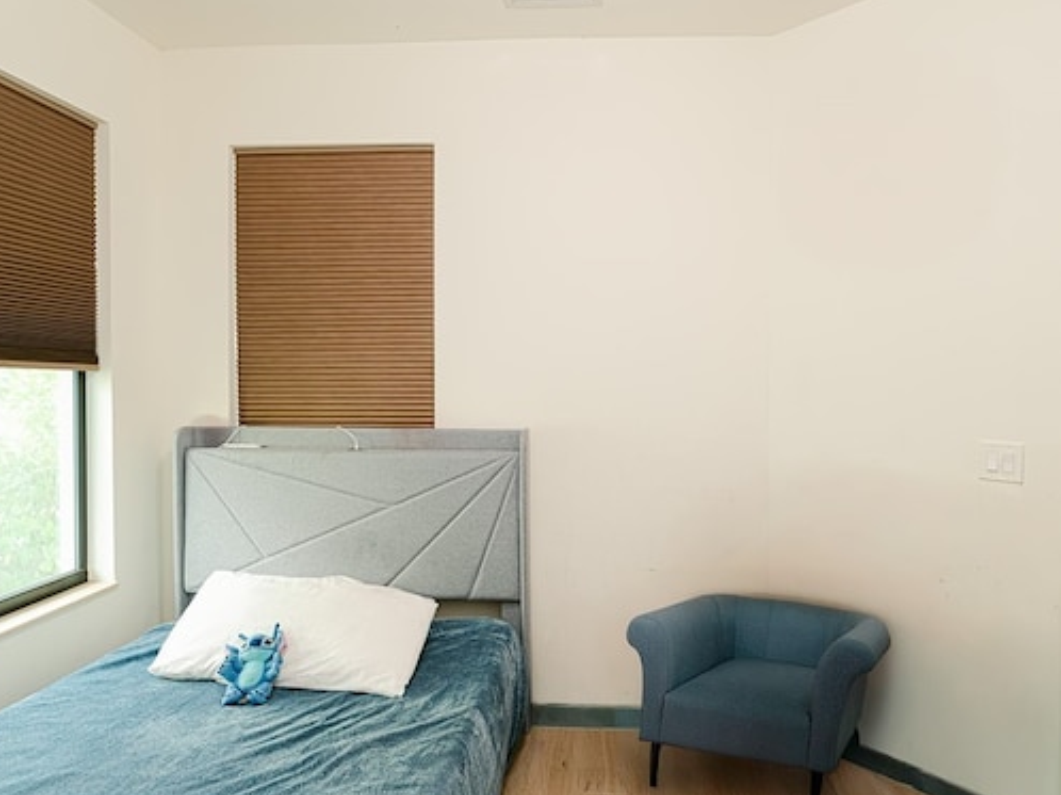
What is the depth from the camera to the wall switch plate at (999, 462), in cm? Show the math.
Opposite edges: (978, 462), (1024, 462)
Actual size parallel to the image plane ≈ 14.4 cm
Size in pixels = 1024 − 978 = 46 px
Focal length ≈ 830 px
Depth = focal length × actual size ÷ size in pixels = 830 × 14.4 ÷ 46 = 259.8 cm
